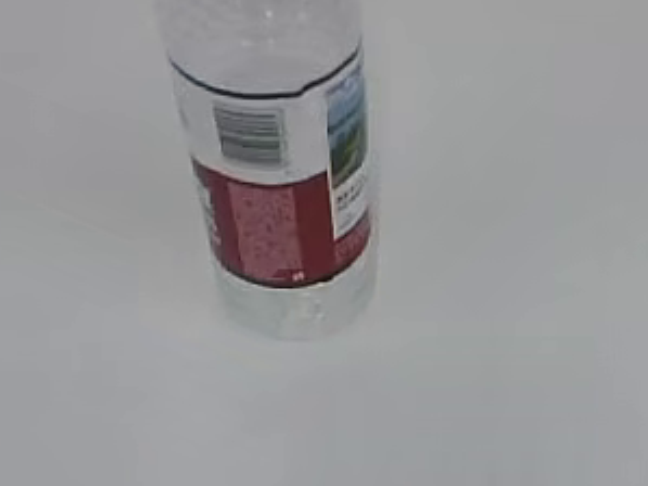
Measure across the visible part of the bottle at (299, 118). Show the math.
Actual size ≈ 5.5 cm
Endpoints: (187, 129), (364, 113)
Size in pixels = √((364 − 187)² + (129 − 113)²) = 178 px
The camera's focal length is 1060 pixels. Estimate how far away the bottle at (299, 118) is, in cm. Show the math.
Distance from the camera = focal length × actual size / size in pixels = 1060 × 5.5 / 178 = 32.8 cm
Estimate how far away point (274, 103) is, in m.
0.311
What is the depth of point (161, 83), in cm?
48.0
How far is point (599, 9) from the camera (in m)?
0.518
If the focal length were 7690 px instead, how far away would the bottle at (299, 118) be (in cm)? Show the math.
Distance from the camera = focal length × actual size / size in pixels = 7690 × 5.5 / 178 = 237.6 cm
